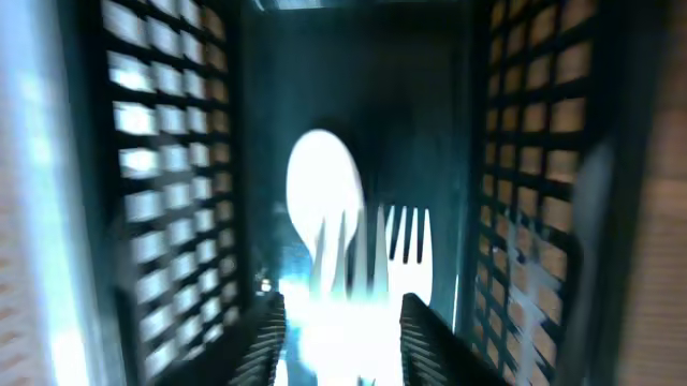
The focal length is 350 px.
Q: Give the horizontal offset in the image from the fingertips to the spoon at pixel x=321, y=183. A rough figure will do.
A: left 1 cm
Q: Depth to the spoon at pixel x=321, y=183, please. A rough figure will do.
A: 16 cm
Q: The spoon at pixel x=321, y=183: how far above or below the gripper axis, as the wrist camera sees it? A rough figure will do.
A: up 1 cm
